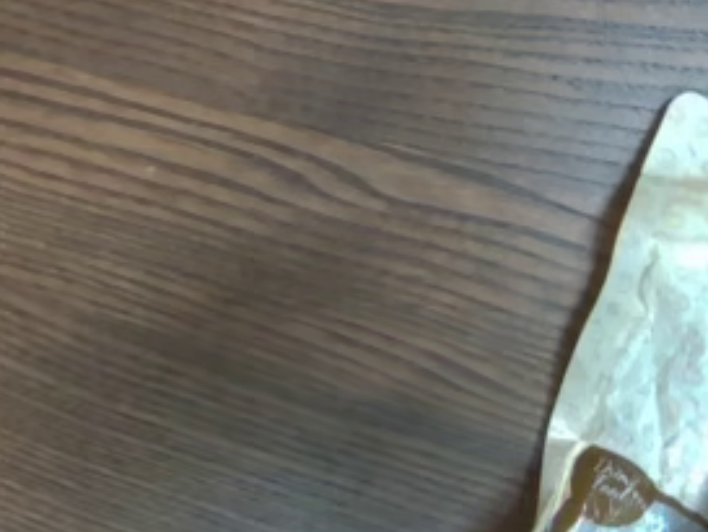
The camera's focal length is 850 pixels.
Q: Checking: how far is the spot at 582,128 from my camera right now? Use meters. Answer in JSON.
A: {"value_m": 0.239}
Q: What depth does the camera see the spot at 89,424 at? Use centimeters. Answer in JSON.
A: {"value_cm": 26.8}
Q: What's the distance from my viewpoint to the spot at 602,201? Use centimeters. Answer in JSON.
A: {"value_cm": 23.9}
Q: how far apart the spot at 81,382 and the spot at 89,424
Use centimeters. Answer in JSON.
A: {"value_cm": 1.4}
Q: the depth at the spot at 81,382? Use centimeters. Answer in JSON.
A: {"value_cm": 26.8}
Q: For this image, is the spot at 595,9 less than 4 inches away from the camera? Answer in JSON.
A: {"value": false}
